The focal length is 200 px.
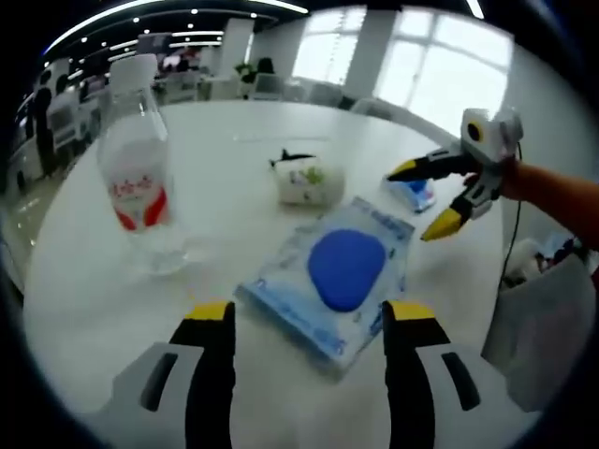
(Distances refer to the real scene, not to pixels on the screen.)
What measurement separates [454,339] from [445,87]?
2714mm

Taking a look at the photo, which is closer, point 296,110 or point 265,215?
point 265,215

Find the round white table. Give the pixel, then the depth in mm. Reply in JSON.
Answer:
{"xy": [214, 168], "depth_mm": 297}

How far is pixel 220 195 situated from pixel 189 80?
9.537 feet

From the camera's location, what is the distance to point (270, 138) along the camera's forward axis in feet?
1.470

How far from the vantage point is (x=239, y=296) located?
15.3 cm

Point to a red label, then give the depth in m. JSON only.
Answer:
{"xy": [141, 180], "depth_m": 0.087}

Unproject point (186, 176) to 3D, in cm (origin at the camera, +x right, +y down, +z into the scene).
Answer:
(-18.9, -6.7, 26.5)

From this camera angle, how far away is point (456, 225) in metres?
0.159

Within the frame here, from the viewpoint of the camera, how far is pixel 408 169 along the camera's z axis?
0.251m

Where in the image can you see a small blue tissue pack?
[415,192]

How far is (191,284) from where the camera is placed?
148mm

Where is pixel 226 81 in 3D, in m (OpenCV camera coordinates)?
(-1.183, -1.993, 2.195)

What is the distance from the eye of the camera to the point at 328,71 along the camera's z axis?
9.570 ft

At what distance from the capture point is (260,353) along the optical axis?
0.398 ft

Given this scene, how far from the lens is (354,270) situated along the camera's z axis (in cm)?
19.2

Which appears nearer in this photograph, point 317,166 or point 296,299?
point 296,299

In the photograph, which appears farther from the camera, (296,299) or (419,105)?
(419,105)

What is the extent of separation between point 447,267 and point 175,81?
125.54 inches

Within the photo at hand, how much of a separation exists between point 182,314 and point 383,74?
3.223 metres

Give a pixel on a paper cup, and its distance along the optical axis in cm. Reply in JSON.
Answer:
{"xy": [309, 182], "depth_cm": 23.4}
